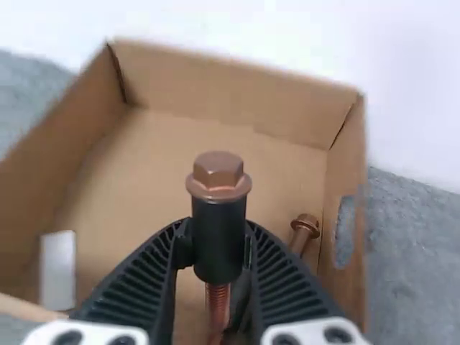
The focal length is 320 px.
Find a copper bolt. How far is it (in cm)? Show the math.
Pixel: (305, 226)
Edges: (291, 223), (309, 239)
Size in the image = √((309 - 291)² + (239 - 223)²) = 24 px
True size ≈ 1.7 cm
Depth = focal length × true size / size in the image = 320 × 1.7 / 24 = 22.7 cm
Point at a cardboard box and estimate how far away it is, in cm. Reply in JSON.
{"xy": [101, 168], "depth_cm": 26.0}
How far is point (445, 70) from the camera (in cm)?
21.8
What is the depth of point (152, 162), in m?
0.270
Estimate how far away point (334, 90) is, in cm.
24.4
